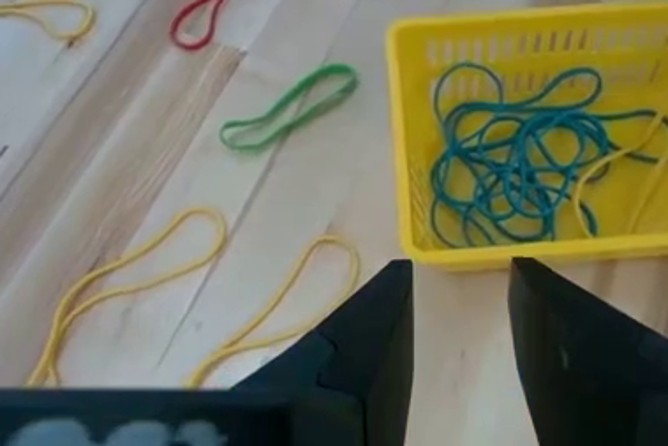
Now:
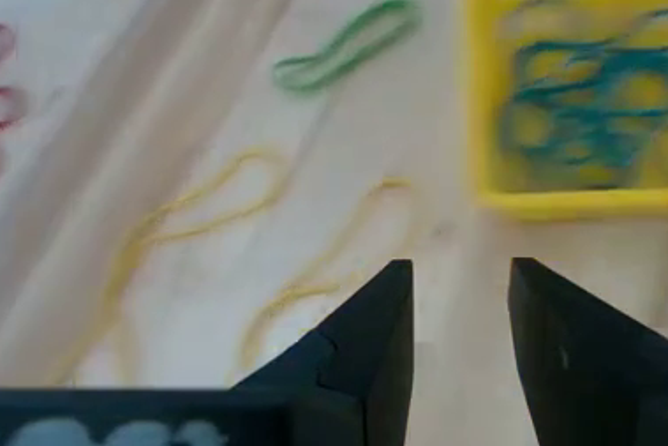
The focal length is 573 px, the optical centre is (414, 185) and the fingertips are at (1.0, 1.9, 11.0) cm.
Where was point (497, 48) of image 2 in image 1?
[428, 110]
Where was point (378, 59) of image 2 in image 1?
[318, 122]
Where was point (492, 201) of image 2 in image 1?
[422, 256]
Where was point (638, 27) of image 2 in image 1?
[554, 87]
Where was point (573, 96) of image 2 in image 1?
[498, 152]
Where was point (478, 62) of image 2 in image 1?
[409, 123]
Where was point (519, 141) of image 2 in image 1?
[451, 196]
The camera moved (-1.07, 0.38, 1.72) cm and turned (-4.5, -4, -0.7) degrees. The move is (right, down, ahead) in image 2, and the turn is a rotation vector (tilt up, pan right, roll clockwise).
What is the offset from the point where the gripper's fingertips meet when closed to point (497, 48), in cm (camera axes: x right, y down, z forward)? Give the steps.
In image 1: (428, 110)
Lens distortion: small
Without the rotation = (428, 110) rotated by (4.5, 4, 0.7) degrees = (470, 64)
Disparity in x = 470 - 497 = -27 px
Pixels from centre = 470 - 414 = 56 px
Depth = (focal length * move right - pixels from centre * move ahead) / disparity = (573 * (-1.07) - 56 * 1.72) / (-27) = (-613.11 - 96.32) / (-27) = -709.43 / (-27) = 26.3 cm
Right of the camera = (x - centre x) * depth / focal length = (497 - 414) * 26.3 / 573 = 3.8 cm
Down from the camera = (y - centre y) * depth / focal length = (48 - 185) * 26.3 / 573 = -6.3 cm
Offset = (right, down, depth) - fingertips = (3.8, -6.3, 26.3) - (1.0, 1.9, 11.0) = (2.8, -8.2, 15.3) cm
Would the fingertips close on that exact spot? no
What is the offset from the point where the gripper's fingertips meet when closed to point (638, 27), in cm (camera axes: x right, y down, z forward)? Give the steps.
In image 1: (554, 87)
Lens distortion: small
Without the rotation = (554, 87) rotated by (4.5, 4, 0.7) degrees = (602, 40)
Disparity in x = 602 - 638 = -36 px
Pixels from centre = 602 - 414 = 188 px
Depth = (focal length * move right - pixels from centre * move ahead) / disparity = (573 * (-1.07) - 188 * 1.72) / (-36) = (-613.11 - 323.36) / (-36) = -936.47 / (-36) = 26.0 cm
Right of the camera = (x - centre x) * depth / focal length = (638 - 414) * 26.0 / 573 = 10.2 cm
Down from the camera = (y - centre y) * depth / focal length = (27 - 185) * 26.0 / 573 = -7.2 cm
Offset = (right, down, depth) - fingertips = (10.2, -7.2, 26.0) - (1.0, 1.9, 11.0) = (9.2, -9.1, 15.0) cm
Would the fingertips close on that exact spot? no
